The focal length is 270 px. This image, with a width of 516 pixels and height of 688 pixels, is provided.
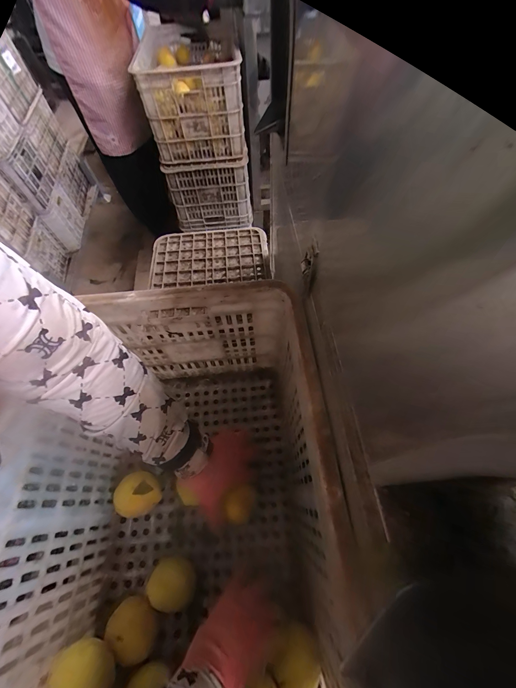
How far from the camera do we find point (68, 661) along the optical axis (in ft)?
1.036

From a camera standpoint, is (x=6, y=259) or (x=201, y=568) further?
(x=201, y=568)

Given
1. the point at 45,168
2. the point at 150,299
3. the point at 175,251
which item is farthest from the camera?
the point at 45,168

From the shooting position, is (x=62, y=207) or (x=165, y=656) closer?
(x=165, y=656)

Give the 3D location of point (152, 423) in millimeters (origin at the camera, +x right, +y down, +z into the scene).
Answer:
(-120, 91, 305)

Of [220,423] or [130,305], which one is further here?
[220,423]

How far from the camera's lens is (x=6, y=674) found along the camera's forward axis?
0.267 m

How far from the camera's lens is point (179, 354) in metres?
0.507

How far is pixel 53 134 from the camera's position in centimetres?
192.8

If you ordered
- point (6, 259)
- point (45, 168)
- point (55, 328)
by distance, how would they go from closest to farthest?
point (6, 259) → point (55, 328) → point (45, 168)

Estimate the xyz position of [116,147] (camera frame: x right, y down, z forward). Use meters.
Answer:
(-0.607, -0.842, 1.147)

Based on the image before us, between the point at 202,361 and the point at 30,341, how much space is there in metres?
0.336

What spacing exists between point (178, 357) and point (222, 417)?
0.508 ft

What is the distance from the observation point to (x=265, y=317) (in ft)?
1.386

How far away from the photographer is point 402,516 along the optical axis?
173mm

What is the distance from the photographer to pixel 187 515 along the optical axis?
0.472 m

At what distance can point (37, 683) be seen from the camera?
29.9 cm

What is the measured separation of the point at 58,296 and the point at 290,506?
0.470 m

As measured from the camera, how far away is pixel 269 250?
0.791m

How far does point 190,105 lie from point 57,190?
1.375 meters

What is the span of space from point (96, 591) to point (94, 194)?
2765 mm

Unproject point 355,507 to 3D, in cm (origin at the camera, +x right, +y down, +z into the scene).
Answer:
(8.1, 13.6, 22.2)

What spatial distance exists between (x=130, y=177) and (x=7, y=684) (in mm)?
1456
